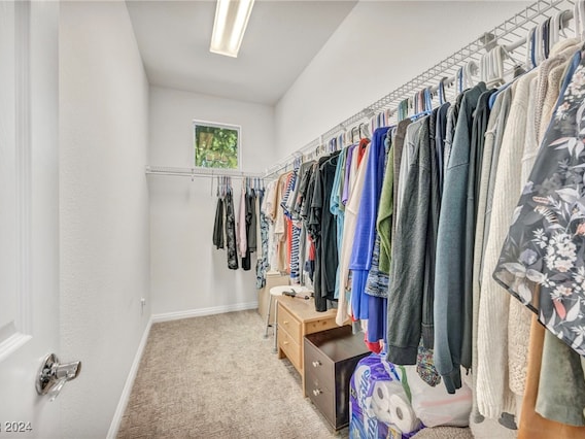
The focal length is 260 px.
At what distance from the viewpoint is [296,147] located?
317 cm

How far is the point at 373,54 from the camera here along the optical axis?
188 cm

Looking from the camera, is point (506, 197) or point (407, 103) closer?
point (506, 197)

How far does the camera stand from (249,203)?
332 centimetres

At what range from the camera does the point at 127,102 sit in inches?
83.9

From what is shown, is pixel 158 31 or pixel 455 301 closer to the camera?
pixel 455 301

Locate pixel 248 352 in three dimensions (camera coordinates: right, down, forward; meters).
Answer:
(-0.41, 1.27, 2.50)

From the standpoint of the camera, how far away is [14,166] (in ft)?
1.53

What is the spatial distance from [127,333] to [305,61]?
3006 millimetres

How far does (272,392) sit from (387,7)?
2823mm

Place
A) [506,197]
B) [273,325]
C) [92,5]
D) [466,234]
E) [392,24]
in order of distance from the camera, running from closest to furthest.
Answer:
1. [506,197]
2. [466,234]
3. [92,5]
4. [392,24]
5. [273,325]

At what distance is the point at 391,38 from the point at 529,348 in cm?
192

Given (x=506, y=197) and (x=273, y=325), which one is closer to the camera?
(x=506, y=197)

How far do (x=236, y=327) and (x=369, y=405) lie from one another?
2.14m

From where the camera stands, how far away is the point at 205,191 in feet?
11.8

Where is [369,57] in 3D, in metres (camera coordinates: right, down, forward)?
(0.58, -1.21, 1.92)

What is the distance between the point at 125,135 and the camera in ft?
6.73

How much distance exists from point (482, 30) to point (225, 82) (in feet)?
9.20

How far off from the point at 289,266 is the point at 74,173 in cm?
131

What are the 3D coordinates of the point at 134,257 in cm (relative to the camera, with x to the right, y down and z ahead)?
(-136, 33, 232)

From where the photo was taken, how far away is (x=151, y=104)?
11.1ft

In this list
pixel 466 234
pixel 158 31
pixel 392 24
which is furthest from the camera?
pixel 158 31

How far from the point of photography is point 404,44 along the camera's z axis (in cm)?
162
